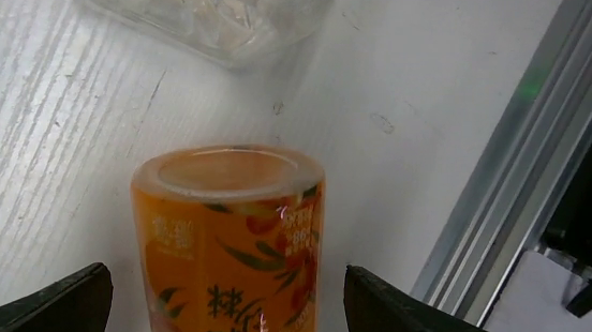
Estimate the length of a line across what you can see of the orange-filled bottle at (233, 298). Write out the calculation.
True span: about 5.6 cm
Edge pixels: (147, 298), (316, 298)
Apparent span = 316 - 147 = 169 px
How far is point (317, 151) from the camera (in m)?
0.192
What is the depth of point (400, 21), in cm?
19.0
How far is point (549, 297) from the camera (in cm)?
23.3
